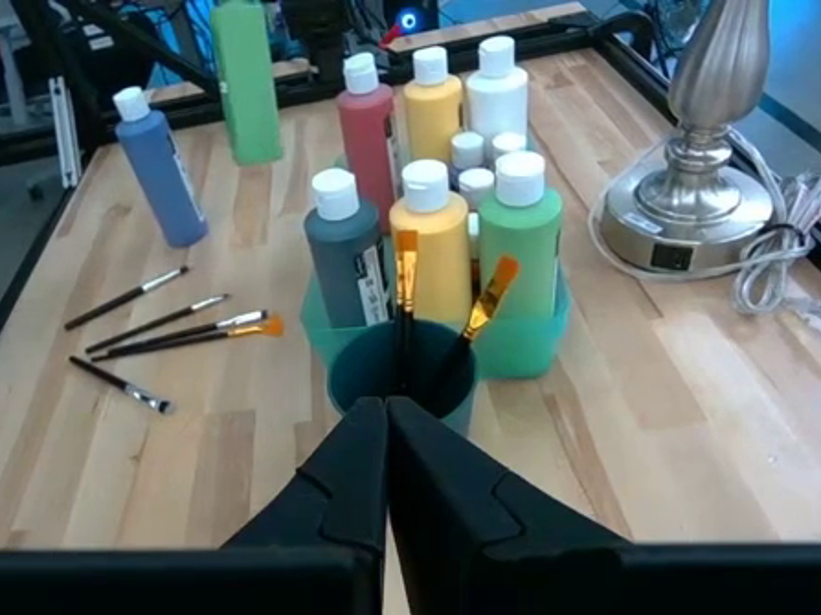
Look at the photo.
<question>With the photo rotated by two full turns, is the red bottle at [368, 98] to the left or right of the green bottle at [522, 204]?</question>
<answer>left</answer>
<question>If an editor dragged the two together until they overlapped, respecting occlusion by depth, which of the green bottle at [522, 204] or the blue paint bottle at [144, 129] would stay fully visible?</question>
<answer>the green bottle</answer>
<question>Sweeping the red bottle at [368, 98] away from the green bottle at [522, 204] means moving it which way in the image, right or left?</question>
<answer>left</answer>
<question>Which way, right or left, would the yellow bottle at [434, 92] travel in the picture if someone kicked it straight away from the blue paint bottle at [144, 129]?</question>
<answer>right</answer>
